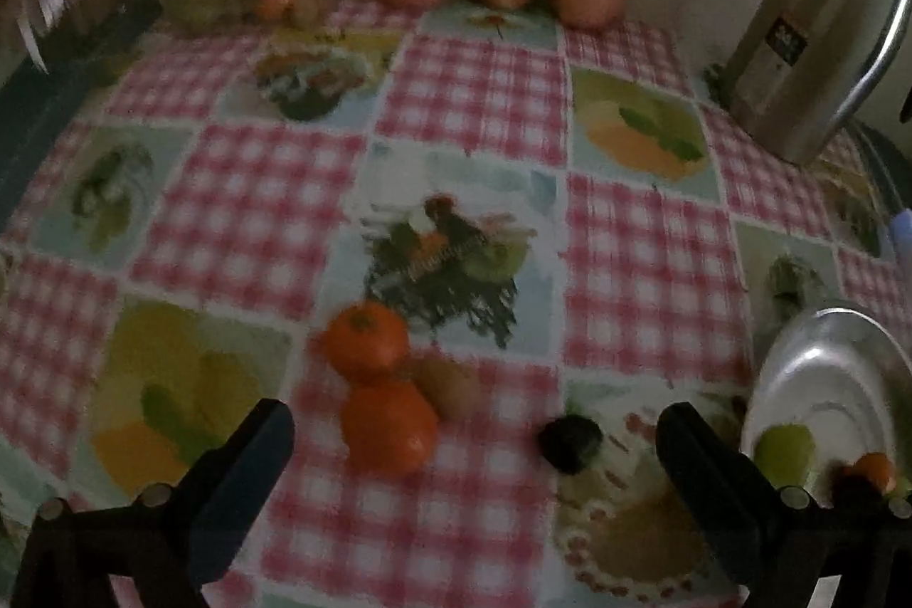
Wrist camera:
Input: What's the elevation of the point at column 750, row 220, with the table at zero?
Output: Around 0 mm.
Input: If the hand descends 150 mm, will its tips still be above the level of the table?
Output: No.
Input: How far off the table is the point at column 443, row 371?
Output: Around 20 mm.
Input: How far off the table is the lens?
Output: Around 200 mm.
